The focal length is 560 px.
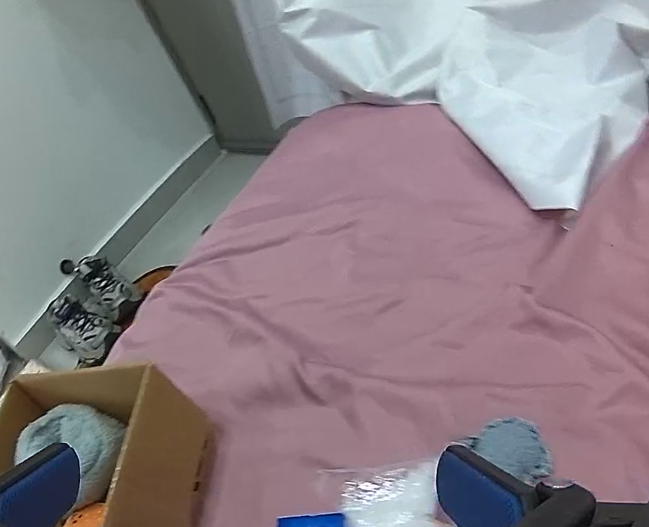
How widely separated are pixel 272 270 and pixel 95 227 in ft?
3.707

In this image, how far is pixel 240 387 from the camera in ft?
1.418

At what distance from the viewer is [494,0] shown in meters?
0.619

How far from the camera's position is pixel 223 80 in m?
1.576

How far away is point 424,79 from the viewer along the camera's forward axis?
2.097ft

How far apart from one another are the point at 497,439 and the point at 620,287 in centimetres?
15.8

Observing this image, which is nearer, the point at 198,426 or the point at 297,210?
the point at 198,426

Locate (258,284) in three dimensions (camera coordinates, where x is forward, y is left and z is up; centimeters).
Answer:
(52.1, 6.1, -1.9)

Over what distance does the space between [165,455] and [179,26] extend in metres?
1.437

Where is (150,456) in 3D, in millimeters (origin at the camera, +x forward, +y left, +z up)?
(328, 109, -122)

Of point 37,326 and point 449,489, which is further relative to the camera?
point 37,326

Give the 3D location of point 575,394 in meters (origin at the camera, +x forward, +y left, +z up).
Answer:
(0.329, -0.164, -0.080)

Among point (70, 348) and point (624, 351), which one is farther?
point (70, 348)

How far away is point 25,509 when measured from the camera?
0.090 metres

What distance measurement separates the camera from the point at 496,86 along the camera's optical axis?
0.592 meters

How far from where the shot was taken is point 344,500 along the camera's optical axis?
311 millimetres

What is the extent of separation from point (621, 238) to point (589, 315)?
0.271 feet

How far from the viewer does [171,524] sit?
0.327m

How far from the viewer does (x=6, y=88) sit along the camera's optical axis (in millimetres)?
1197

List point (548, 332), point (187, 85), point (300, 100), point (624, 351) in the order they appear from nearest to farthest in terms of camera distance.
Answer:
point (624, 351) < point (548, 332) < point (300, 100) < point (187, 85)

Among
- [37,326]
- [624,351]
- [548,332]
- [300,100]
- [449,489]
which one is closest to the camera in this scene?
[449,489]

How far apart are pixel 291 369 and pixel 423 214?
19.1 centimetres

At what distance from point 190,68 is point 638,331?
5.068ft
